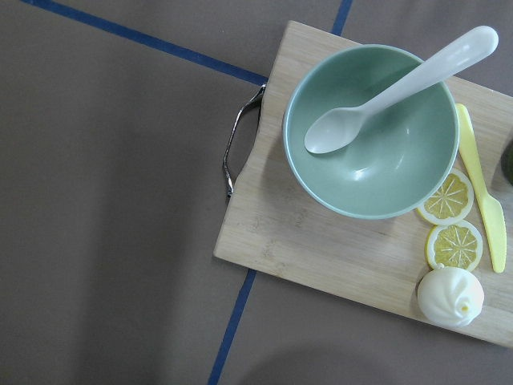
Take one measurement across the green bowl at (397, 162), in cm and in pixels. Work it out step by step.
Real size ≈ 13.5 cm
Opposite edges: (310, 72), (432, 194)
Size in the image = √((432 - 310)² + (194 - 72)²) = 173 px
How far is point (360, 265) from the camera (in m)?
0.369
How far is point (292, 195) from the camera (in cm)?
36.1
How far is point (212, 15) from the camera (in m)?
0.359
